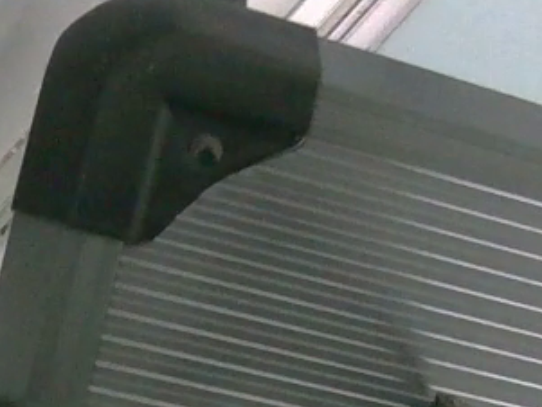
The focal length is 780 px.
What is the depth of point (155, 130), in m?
0.143
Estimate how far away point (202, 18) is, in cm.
14.4
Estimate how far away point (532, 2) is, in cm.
24.4
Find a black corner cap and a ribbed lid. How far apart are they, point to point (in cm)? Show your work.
Black corner cap: pixel (164, 107), depth: about 14.2 cm
Ribbed lid: pixel (517, 348), depth: about 15.4 cm
Difference across the image: about 8.3 cm
Depth difference = 15.4 - 14.2 = 1.2 cm
Straight-line distance = sqrt(difference across the image^2 + depth difference^2) = sqrt(8.3^2 + 1.2^2) = 8.4 cm
